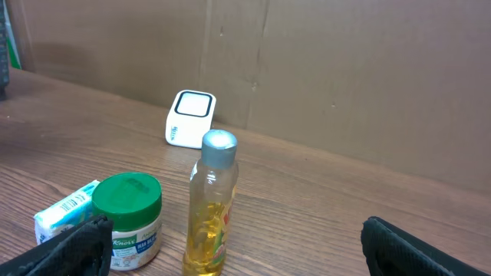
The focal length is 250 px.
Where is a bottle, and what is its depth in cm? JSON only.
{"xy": [215, 169], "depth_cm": 21.7}
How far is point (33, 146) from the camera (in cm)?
43.6
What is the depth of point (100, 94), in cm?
72.2
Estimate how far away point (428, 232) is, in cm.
39.5
